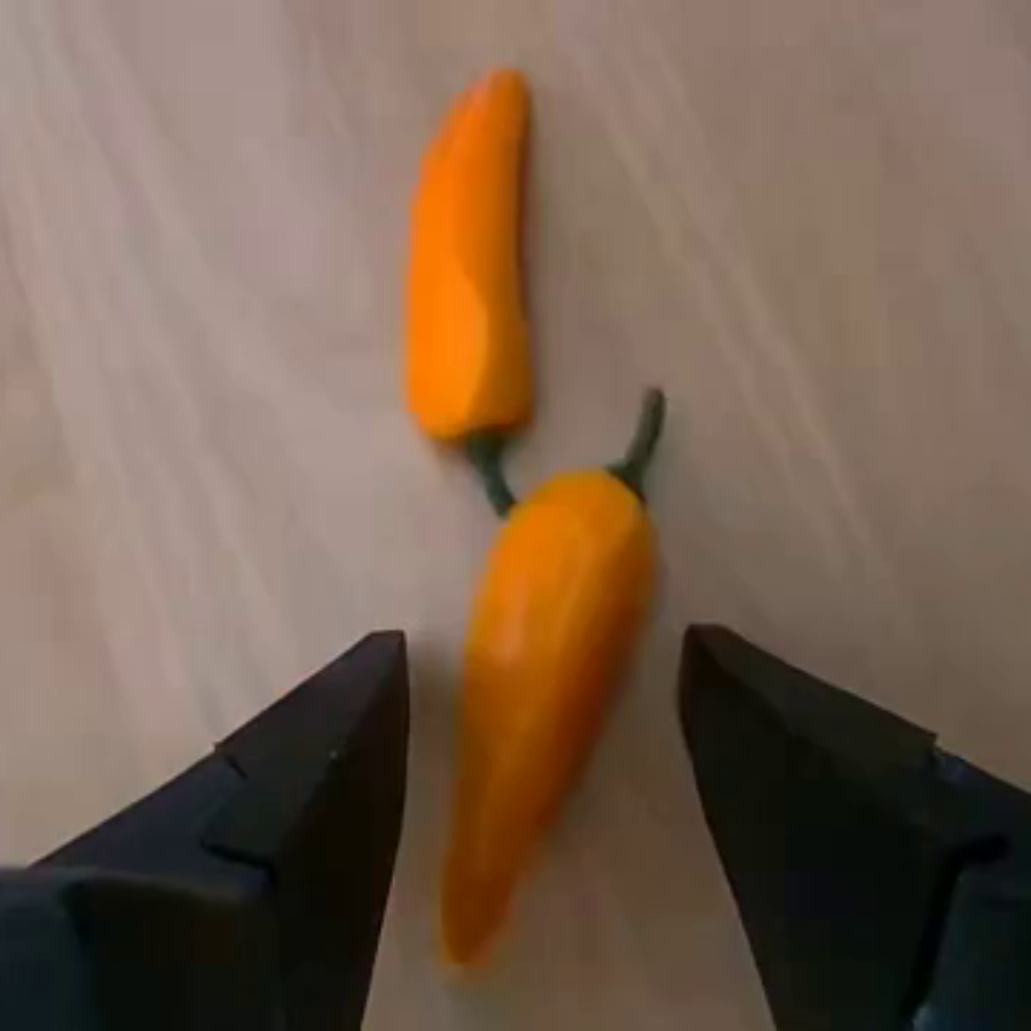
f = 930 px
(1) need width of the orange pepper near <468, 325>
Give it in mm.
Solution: 13 millimeters
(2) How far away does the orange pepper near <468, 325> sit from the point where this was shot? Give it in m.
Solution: 0.110 meters
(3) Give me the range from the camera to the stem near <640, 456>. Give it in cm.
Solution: 11.4 centimeters
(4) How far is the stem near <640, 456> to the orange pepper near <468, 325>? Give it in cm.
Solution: 2.6 centimeters
